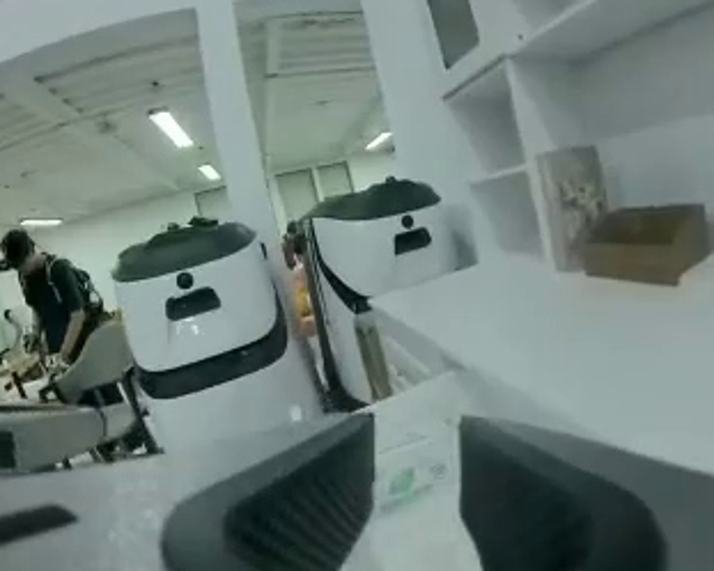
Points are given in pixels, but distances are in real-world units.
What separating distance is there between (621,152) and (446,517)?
833mm

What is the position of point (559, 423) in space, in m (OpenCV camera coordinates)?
(0.196, 0.143, 0.301)

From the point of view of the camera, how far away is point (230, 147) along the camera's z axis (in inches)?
65.91

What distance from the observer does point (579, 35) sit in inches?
19.76

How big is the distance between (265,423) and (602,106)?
137.4 cm

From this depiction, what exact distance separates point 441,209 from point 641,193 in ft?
2.567

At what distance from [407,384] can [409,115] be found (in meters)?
1.321

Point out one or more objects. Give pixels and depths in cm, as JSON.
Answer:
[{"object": "packet", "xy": [416, 471], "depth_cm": 39.7}]

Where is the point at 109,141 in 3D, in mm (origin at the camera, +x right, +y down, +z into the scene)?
(-2695, -1453, 3218)

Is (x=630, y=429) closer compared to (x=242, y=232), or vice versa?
(x=630, y=429)

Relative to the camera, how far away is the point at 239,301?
1.126m

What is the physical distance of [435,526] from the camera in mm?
352

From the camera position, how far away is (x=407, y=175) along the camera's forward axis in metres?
1.810

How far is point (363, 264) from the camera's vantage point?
1.236 metres

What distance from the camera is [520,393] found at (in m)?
0.358

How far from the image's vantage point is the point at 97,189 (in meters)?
3.691

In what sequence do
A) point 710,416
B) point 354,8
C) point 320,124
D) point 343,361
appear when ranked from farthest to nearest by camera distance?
point 320,124, point 354,8, point 343,361, point 710,416

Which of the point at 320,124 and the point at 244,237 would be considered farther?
the point at 320,124
